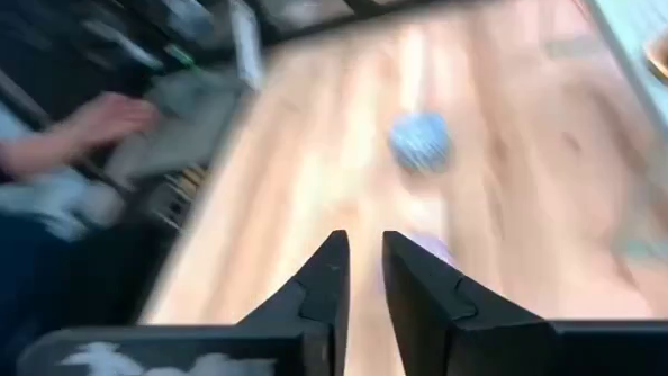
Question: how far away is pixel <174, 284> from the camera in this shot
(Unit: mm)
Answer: 411 mm.

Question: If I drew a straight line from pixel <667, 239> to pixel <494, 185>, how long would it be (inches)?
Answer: 5.3 in.

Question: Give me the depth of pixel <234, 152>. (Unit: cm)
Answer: 54.3 cm.

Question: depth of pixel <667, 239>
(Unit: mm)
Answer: 274 mm.

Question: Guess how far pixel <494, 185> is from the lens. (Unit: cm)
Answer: 35.7 cm.

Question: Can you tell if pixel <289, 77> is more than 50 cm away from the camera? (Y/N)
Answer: Y.

